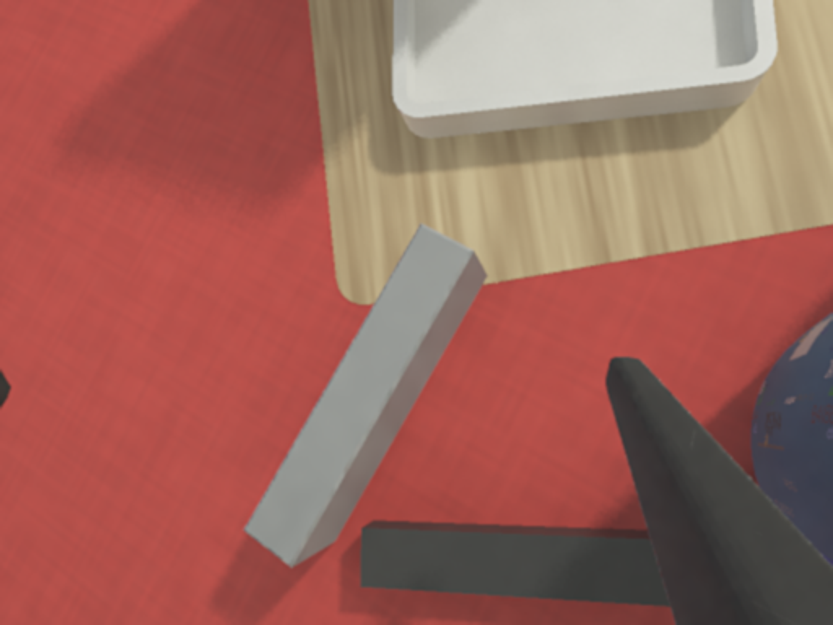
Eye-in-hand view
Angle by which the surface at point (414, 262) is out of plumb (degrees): 90
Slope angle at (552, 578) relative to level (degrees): 0
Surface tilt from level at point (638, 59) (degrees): 0
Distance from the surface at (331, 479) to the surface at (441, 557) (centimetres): 3.8
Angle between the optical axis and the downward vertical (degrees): 16
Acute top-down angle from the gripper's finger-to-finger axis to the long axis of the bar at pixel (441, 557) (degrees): 0
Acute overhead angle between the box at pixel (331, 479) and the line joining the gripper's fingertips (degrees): 59
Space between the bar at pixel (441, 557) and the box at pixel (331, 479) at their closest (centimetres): 0.7
